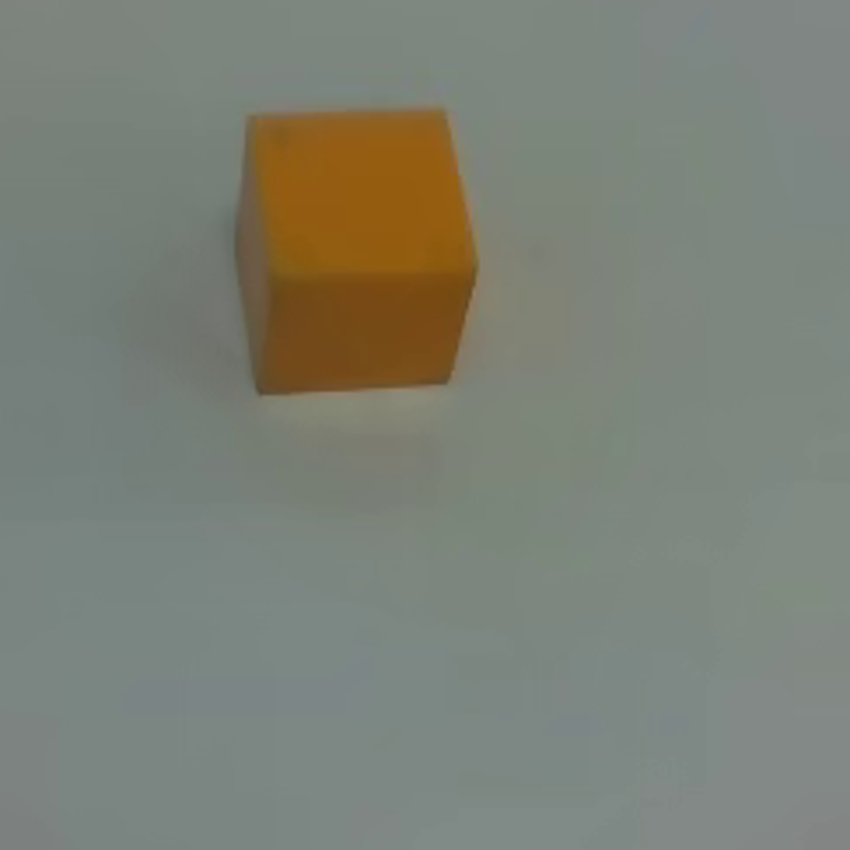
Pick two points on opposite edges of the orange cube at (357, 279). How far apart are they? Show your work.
True size: about 5.3 cm
Edge pixels: (348, 115), (364, 387)
Apparent size = sqrt((364 - 348)^2 + (387 - 115)^2) = 272 px
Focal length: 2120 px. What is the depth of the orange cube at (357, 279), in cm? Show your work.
Depth = focal length * true size / apparent size = 2120 * 5.3 / 272 = 41.3 cm
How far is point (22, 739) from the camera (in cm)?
37.6
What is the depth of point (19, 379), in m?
0.419
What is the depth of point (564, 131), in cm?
46.7
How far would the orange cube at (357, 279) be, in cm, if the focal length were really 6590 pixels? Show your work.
Depth = focal length * true size / apparent size = 6590 * 5.3 / 272 = 128.4 cm
